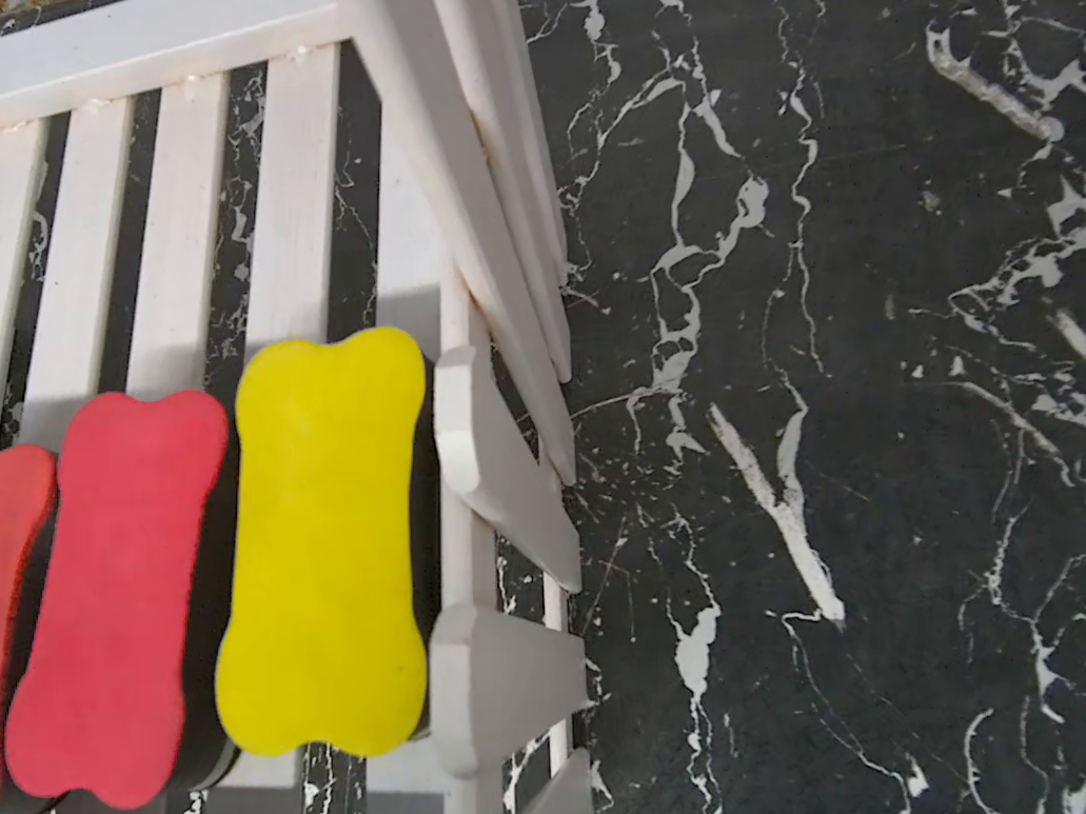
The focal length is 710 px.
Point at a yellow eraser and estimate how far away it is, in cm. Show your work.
Location: (322, 650)
Edges: (237, 542), (410, 542)
Size in pixels = 410 - 237 = 173 px
Physical size: about 3.3 cm
Depth = focal length * physical size / size in pixels = 710 * 3.3 / 173 = 13.5 cm
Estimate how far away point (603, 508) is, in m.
0.265
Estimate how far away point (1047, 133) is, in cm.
25.5
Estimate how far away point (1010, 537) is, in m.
0.228
